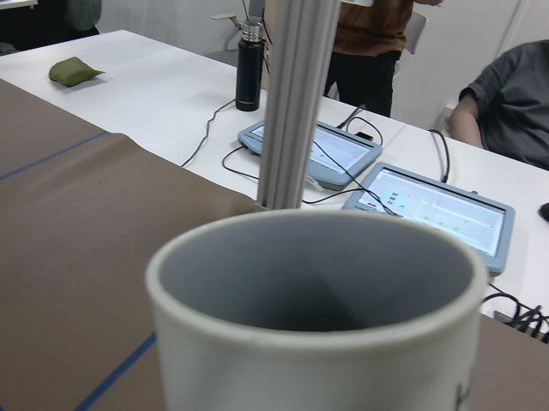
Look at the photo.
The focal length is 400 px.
real distance pixel 452,61 to pixel 329,396:
93 inches
real distance pixel 130,96 to pixel 177,205:
26 inches
real distance pixel 253,89 to pixel 55,67:
23 inches
pixel 452,61/pixel 130,96 closer to camera:
pixel 130,96
